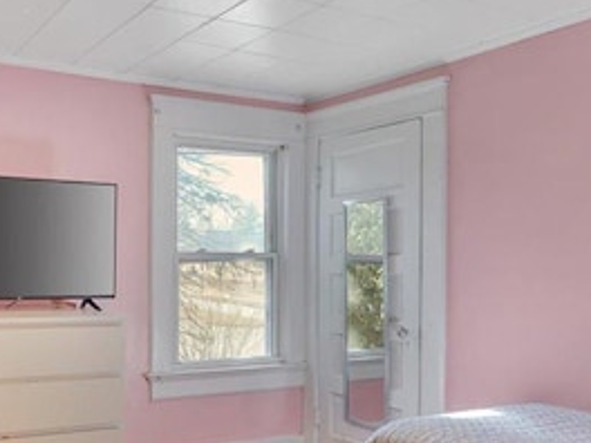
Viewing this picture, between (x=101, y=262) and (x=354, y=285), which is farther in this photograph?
(x=354, y=285)

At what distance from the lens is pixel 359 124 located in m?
4.20

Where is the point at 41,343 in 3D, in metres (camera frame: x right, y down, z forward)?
(-1.15, 0.55, 2.84)

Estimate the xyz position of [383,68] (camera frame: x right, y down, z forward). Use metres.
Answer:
(0.43, -0.82, 3.93)

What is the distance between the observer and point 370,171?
4.15m

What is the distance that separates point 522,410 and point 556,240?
31.4 inches

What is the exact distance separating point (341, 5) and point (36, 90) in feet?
5.28

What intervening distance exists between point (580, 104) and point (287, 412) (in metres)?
2.36

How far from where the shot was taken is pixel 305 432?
173 inches

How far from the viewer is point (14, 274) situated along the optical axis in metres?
3.02

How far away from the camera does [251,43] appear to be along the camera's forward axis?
3.40m

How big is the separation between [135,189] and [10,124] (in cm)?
81

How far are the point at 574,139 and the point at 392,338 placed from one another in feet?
4.47

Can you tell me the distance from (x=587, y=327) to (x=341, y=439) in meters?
1.63

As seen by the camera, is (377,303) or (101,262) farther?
(377,303)

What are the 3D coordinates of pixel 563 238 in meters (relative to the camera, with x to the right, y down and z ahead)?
(1.12, 0.09, 3.32)

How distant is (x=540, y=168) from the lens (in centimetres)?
342

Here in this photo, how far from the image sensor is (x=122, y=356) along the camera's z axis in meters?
3.08

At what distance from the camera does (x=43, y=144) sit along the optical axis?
3.43 metres

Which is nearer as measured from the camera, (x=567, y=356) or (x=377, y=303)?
(x=567, y=356)

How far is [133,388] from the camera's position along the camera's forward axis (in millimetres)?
3711
